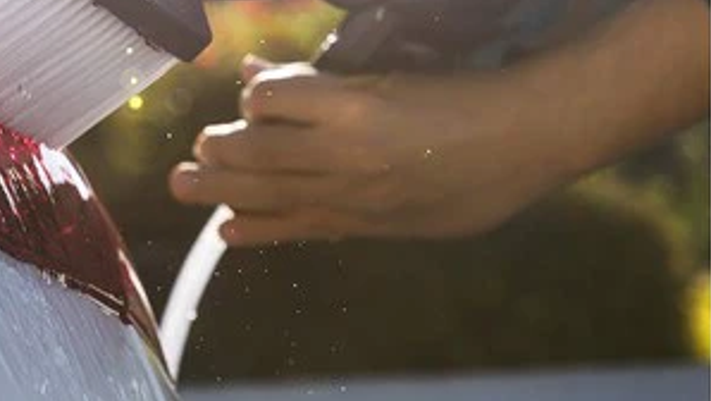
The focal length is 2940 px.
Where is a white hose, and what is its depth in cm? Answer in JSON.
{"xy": [192, 290], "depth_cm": 173.9}
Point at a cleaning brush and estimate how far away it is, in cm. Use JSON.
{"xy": [34, 8], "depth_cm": 121.1}
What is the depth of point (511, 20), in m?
1.846
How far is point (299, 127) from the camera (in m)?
1.817
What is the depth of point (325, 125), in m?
1.810
